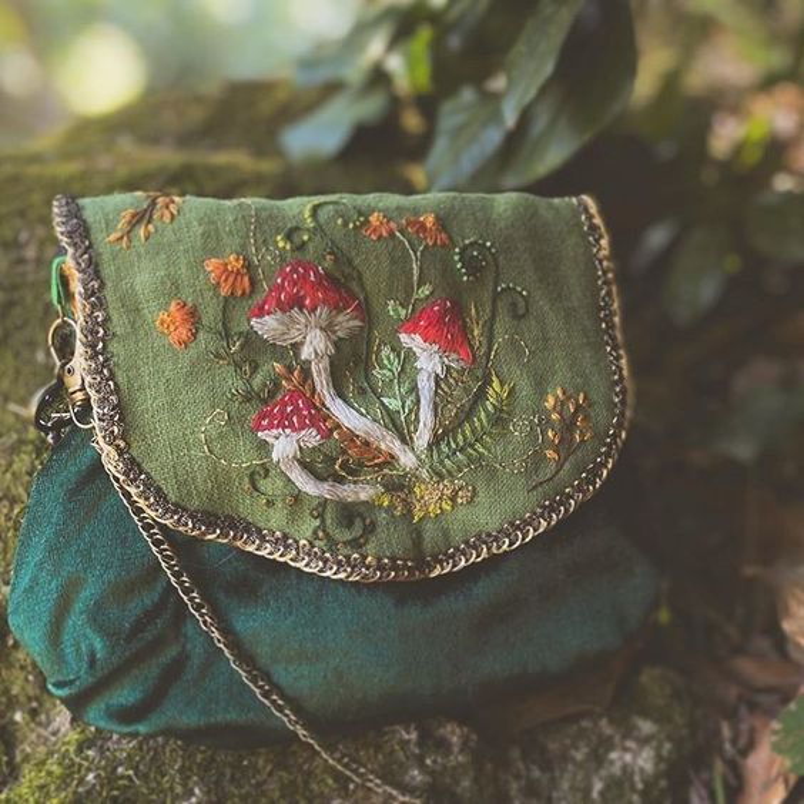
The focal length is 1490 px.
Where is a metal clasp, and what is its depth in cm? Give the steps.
Position in the image: (63, 385)
Opposite edges: (54, 442), (66, 318)
Span in pixels = √((66 - 54)² + (442 - 318)²) = 125 px
True span ≈ 4.2 cm
Depth = focal length × true span / span in pixels = 1490 × 4.2 / 125 = 50.1 cm
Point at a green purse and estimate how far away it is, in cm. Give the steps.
Position in the image: (322, 461)
Opposite edges: (20, 558), (625, 369)
Span in pixels = √((625 - 20)² + (558 - 369)²) = 634 px
True span ≈ 21.5 cm
Depth = focal length × true span / span in pixels = 1490 × 21.5 / 634 = 50.5 cm
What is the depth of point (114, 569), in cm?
49.1
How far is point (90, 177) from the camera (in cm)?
65.2
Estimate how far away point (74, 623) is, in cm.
49.0
